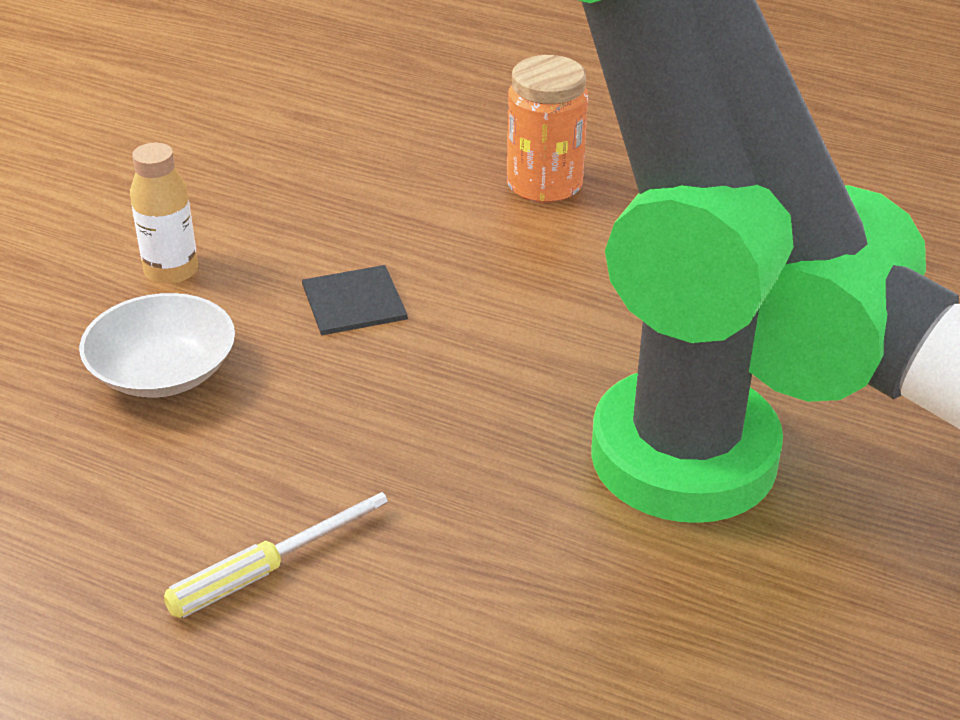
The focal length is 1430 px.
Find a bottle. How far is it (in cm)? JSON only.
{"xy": [162, 216], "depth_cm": 110.3}
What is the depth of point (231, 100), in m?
1.37
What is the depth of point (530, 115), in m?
1.18
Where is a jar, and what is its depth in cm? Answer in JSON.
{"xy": [546, 128], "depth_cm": 118.2}
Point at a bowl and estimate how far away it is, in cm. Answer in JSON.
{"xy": [157, 344], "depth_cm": 107.7}
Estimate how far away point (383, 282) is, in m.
1.14
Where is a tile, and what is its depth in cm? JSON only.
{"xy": [354, 300], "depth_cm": 111.9}
